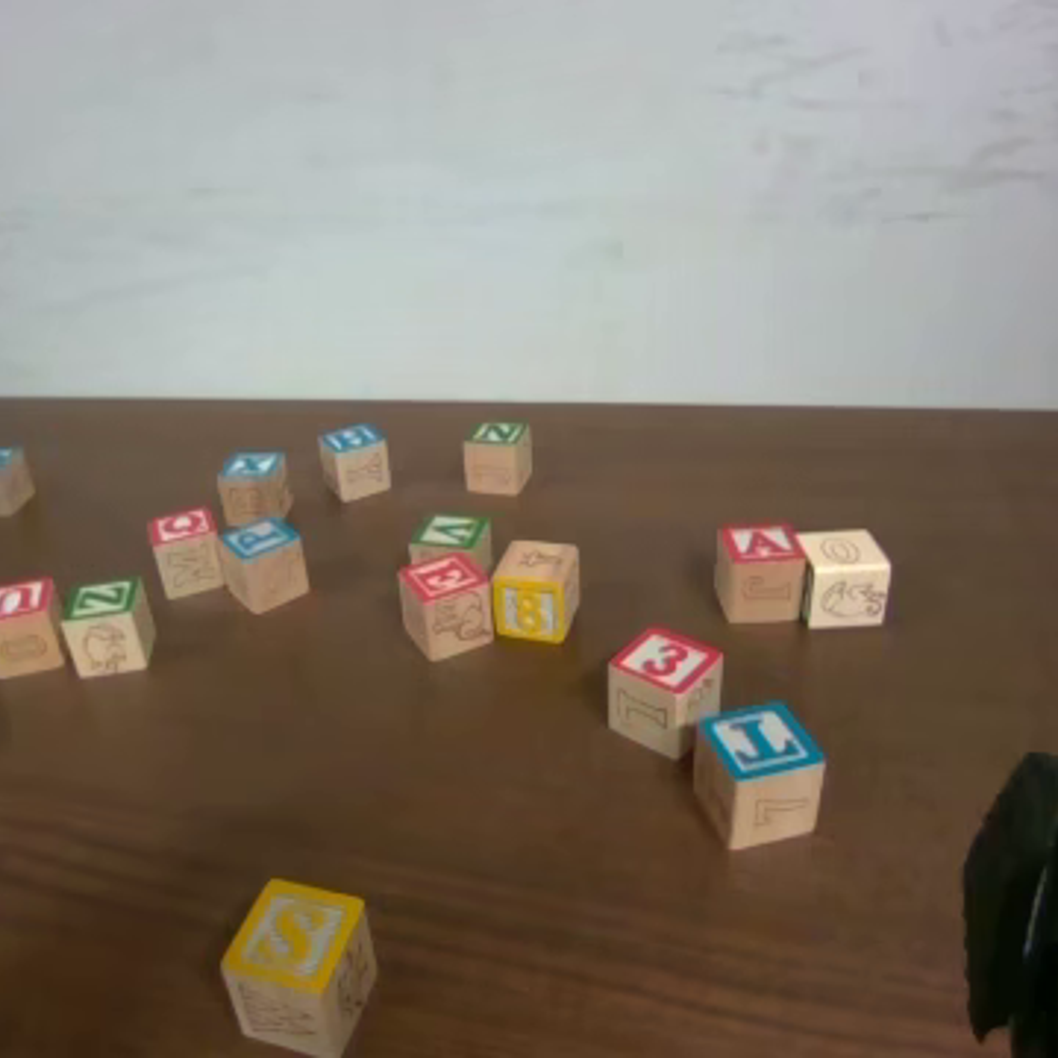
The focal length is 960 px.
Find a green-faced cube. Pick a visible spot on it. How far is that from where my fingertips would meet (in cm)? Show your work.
Where the fingertips would meet: pixel (424, 876), depth ≈ 9.5 cm
Green-faced cube: pixel (104, 618), depth ≈ 40.5 cm
Forward = object depth − fingertip depth = 40.5 − 9.5 = 31.0 cm
Right of the fingertips ≈ -13.7 cm
Down from the fingertips ≈ 0.5 cm
Total distance = √(forward² + right² + down²) = √(31.0² + (-13.7)² + 0.5²) = 33.9 cm
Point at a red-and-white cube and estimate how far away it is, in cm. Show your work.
Location: (665, 671)
Edges: (644, 744), (681, 638)
Apparent span = √((681 − 644)² + (744 − 638)²) = 112 px
Physical span ≈ 4.0 cm
Distance from the camera = focal length × physical span / apparent span = 960 × 4.0 / 112 = 34.3 cm
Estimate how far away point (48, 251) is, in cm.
67.6
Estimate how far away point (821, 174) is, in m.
0.527
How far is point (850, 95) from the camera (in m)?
0.505
